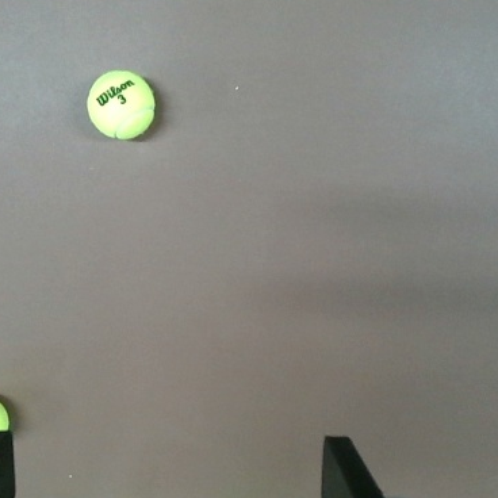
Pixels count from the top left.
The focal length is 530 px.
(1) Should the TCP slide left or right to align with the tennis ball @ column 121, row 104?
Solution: left
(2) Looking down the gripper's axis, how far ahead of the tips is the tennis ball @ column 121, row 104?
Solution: 14.5 inches
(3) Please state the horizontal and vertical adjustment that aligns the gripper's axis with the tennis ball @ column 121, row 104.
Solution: left 2.7 inches, up 7.5 inches
